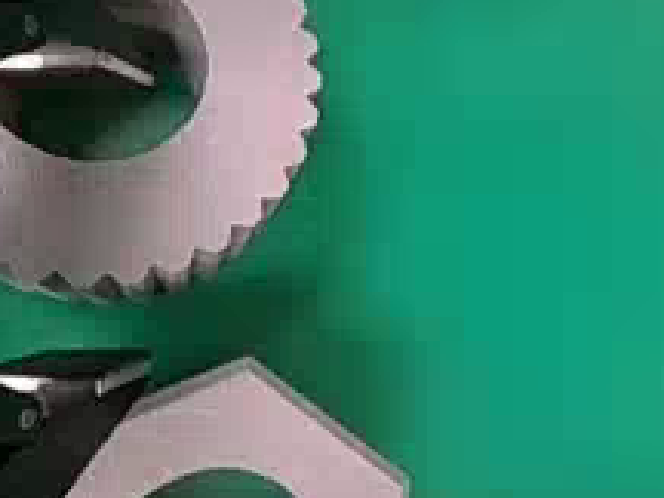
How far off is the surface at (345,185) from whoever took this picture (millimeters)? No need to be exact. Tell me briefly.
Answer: It's about 226 millimetres away.
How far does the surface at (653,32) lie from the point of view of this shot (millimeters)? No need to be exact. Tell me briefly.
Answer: 264 millimetres from the camera.
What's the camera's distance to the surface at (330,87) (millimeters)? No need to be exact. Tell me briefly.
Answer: Its depth is about 230 millimetres.
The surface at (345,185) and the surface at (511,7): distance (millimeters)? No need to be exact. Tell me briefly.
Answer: Just about 101 millimetres.
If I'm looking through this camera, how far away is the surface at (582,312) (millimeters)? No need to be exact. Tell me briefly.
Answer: That's 236 millimetres.
